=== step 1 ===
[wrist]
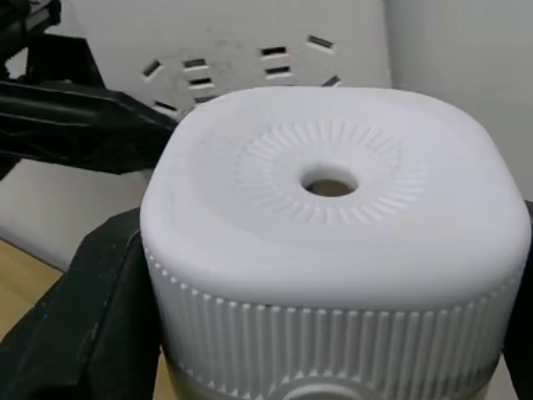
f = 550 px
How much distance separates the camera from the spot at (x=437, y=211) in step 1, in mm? around 74 millimetres
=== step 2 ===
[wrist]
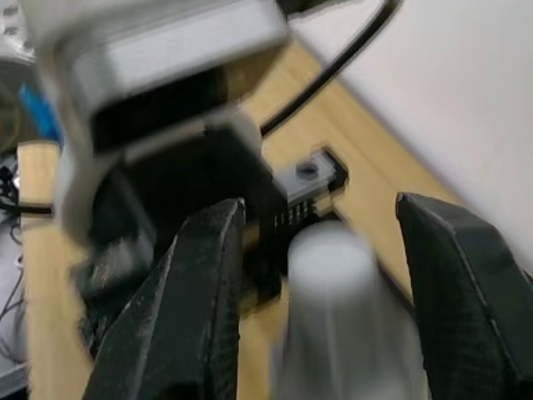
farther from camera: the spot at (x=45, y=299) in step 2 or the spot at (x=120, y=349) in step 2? the spot at (x=45, y=299) in step 2
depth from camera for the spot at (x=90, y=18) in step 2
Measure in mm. around 89 millimetres
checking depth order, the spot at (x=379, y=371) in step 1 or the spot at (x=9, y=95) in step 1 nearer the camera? the spot at (x=379, y=371) in step 1
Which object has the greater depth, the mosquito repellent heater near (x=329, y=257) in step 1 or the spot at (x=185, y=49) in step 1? the spot at (x=185, y=49) in step 1
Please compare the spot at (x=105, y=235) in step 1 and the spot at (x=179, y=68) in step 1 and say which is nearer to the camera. the spot at (x=105, y=235) in step 1
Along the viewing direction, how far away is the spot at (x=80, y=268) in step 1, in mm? around 75 millimetres
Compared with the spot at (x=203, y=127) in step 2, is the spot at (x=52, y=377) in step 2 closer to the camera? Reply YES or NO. NO
